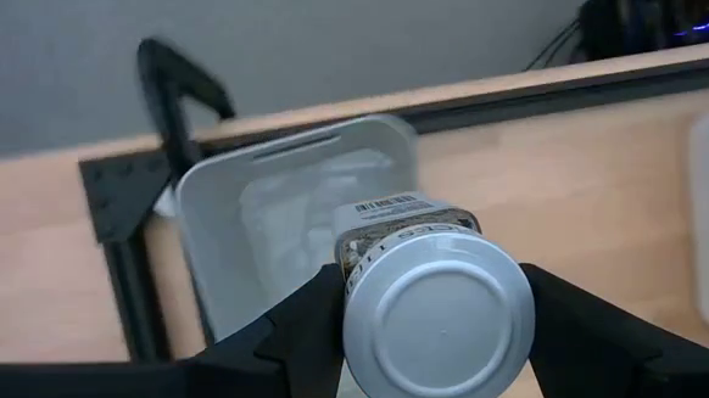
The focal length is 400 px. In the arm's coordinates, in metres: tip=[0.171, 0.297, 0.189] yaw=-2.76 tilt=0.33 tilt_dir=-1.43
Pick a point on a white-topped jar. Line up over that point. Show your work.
White-topped jar: pixel (435, 319)
Spot straight below the gripper: (429, 288)
Offset right in the image ~ -0.003 m
Offset up in the image ~ -0.001 m
Image right, in the arm's axes = (cos(yaw), sin(yaw)) = (cos(-2.76), sin(-2.76)) = (-0.928, -0.372)
Image up, in the arm's axes = (-sin(yaw), cos(yaw)) = (0.372, -0.928)
Move = offset right * image right + offset up * image up = -0.003 * (-0.928, -0.372) + (-0.001) * (0.372, -0.928) = (0.002, 0.002) m
Goal = tip + move = (0.171, 0.297) + (0.002, 0.002) = (0.173, 0.299) m
Length of the move = sqrt(0.002**2 + 0.002**2) = 0.003 m
Lined up before the move (within 0.02 m)? 0.003 < 0.02, so yes
